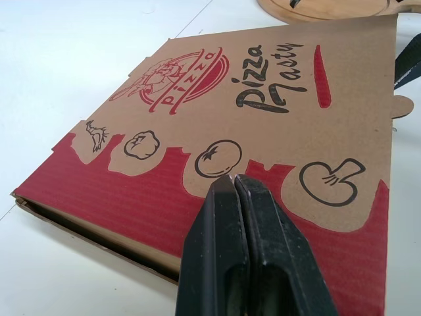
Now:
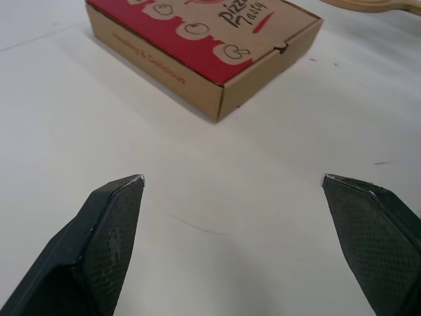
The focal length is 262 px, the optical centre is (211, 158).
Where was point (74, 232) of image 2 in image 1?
on the gripper
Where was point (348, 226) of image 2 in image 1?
on the gripper
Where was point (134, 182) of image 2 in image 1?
on the gripper
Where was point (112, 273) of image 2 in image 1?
on the gripper
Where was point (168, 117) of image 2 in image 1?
out of view
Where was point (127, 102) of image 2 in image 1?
out of view
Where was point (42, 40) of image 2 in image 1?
out of view
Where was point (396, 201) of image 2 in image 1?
on the gripper
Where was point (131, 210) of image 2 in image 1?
on the gripper
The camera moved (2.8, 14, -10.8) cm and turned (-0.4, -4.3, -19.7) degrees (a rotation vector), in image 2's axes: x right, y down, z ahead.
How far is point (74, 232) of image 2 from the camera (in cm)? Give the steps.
Match in image 1: it moves with the camera, so can't triangulate
Estimated depth ~ 6.1 cm
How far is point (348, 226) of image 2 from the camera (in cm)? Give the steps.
Match in image 1: it moves with the camera, so can't triangulate
Estimated depth ~ 8.3 cm
